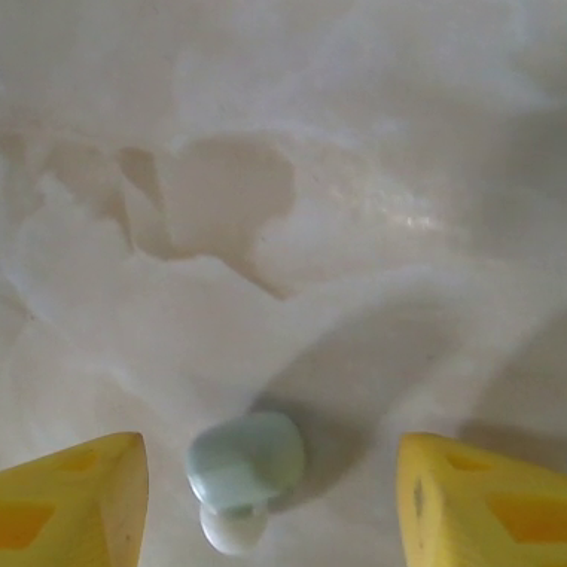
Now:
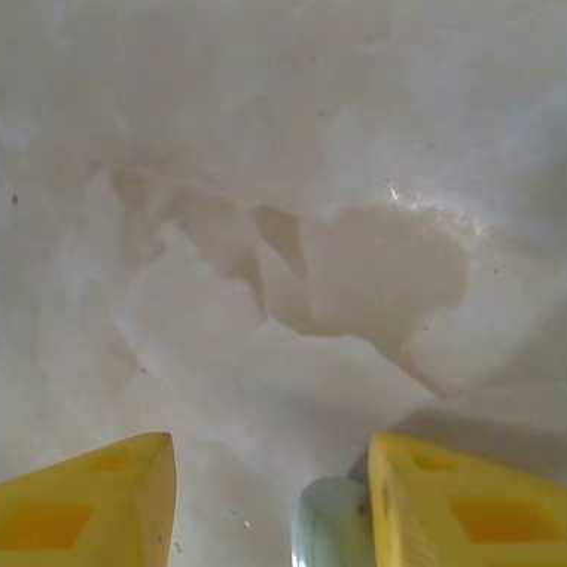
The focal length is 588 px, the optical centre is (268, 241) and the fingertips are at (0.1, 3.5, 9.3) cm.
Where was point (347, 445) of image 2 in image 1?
[209, 356]
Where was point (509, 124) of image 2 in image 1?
[316, 47]
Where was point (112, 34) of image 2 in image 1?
out of view
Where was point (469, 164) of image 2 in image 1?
[288, 87]
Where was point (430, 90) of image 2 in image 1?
[252, 25]
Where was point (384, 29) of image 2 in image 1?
out of view
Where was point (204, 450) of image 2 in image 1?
[89, 382]
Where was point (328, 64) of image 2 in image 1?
[169, 13]
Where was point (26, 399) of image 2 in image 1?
out of view
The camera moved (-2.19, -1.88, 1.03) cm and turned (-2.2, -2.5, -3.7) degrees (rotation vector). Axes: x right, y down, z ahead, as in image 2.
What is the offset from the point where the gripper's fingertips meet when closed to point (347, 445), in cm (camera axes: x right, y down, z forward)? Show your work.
In image 1: (209, 356)
Lens distortion: small
Without the rotation = (209, 356) rotated by (2.2, 2.5, 3.7) degrees = (229, 329)
Shift in x = 229 - 347 = -118 px
Pixels from centre = 229 - 268 = -39 px
Depth = (focal length * move right - pixels from centre * move ahead) / shift = (588 * (-2.19) - (-39) * 1.03) / (-118) = (-1287.72 - (-40.17)) / (-118) = -1247.55 / (-118) = 10.6 cm
Right of the camera = (x - centre x) * depth / focal length = (347 - 268) * 10.6 / 588 = 1.4 cm
Down from the camera = (y - centre y) * depth / focal length = (445 - 241) * 10.6 / 588 = 3.7 cm
From the fingertips = (right, down, depth) - fingertips = (1.4, 3.7, 10.6) - (0.1, 3.5, 9.3) = (1.3, 0.2, 1.3) cm
Would closing now pinch that exact spot? maybe
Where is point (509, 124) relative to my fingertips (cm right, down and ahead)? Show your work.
In image 1: (316, 47)
Lens distortion: small
Without the rotation = (316, 47) rotated by (2.2, 2.5, 3.7) degrees = (356, 25)
Shift in x = 356 - 509 = -153 px
Pixels from centre = 356 - 268 = 88 px
Depth = (focal length * move right - pixels from centre * move ahead) / shift = (588 * (-2.19) - 88 * 1.03) / (-153) = (-1287.72 - 90.64) / (-153) = -1378.36 / (-153) = 9.0 cm
Right of the camera = (x - centre x) * depth / focal length = (509 - 268) * 9.0 / 588 = 3.7 cm
Down from the camera = (y - centre y) * depth / focal length = (124 - 241) * 9.0 / 588 = -1.8 cm
From the fingertips = (right, down, depth) - fingertips = (3.7, -1.8, 9.0) - (0.1, 3.5, 9.3) = (3.6, -5.3, -0.3) cm
Would closing now pinch that exact spot? no
